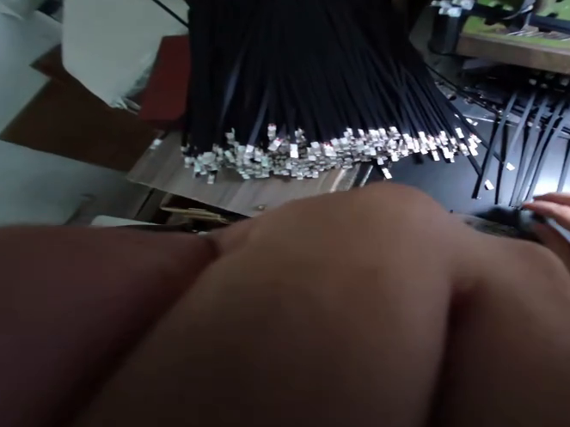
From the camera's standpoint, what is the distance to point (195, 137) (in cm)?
35.9

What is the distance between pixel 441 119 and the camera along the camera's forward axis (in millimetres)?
277

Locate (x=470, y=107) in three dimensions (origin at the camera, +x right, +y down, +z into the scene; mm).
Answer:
(235, -188, 286)

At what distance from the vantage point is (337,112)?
27.2cm

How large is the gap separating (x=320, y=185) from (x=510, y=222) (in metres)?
0.242

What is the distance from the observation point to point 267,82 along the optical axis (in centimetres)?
29.0

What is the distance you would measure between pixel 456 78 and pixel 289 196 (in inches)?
12.28

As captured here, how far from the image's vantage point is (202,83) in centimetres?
35.1

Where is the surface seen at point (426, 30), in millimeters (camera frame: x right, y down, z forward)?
(194, -357, 325)

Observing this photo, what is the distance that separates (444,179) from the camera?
287mm

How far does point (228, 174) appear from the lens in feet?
1.305

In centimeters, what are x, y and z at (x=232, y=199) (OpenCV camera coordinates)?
(-5.9, -2.6, 39.0)

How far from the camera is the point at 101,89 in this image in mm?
712

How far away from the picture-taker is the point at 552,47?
154mm
